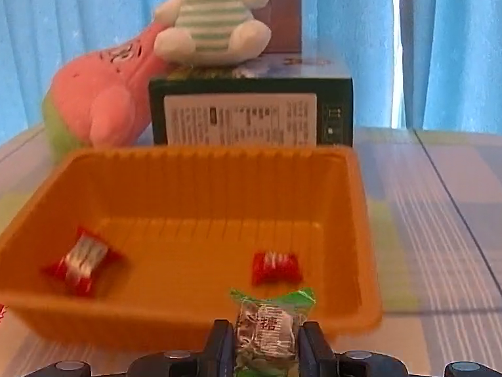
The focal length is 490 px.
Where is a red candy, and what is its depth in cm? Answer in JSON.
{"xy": [78, 270], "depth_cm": 35.9}
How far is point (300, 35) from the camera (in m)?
0.55
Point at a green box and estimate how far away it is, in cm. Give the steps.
Position in the image: (279, 100)
Edges: (149, 99), (352, 100)
Size in the image = √((352 − 149)² + (100 − 99)²) = 203 px
Actual size ≈ 19.9 cm
Distance from the camera = focal length × actual size ÷ size in the image = 490 × 19.9 ÷ 203 = 48.0 cm
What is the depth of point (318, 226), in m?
0.44
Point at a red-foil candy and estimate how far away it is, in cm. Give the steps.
Position in the image: (271, 266)
Edges: (252, 268), (299, 267)
Size in the image = √((299 − 252)² + (268 − 267)²) = 47 px
Actual size ≈ 3.6 cm
Distance from the camera = focal length × actual size ÷ size in the image = 490 × 3.6 ÷ 47 = 37.5 cm
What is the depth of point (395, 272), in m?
0.40
